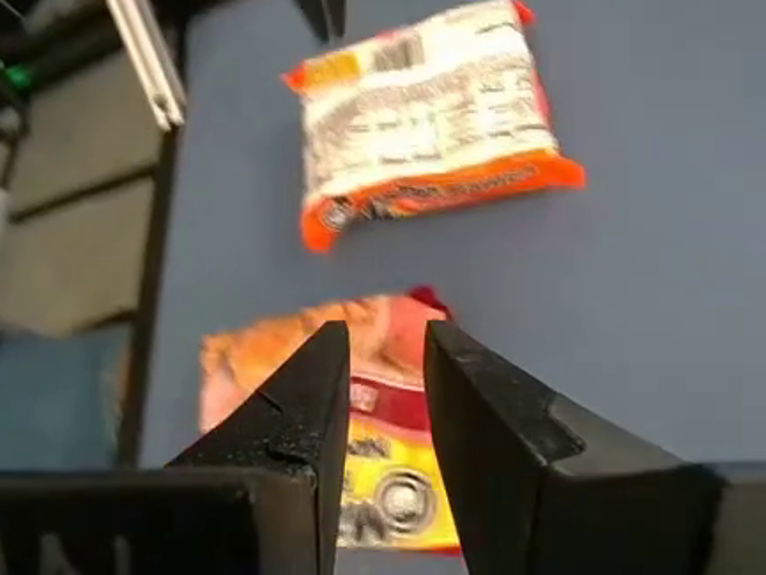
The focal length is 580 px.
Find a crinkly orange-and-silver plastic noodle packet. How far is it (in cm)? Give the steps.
Pixel: (427, 114)
Opposite edges: (304, 150), (541, 91)
Apparent span = √((541 - 304)² + (150 - 91)²) = 244 px
Physical span ≈ 11.5 cm
Depth = focal length · physical span / apparent span = 580 · 11.5 / 244 = 27.3 cm
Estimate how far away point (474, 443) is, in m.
0.077
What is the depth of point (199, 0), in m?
0.446
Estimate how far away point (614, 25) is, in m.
0.280
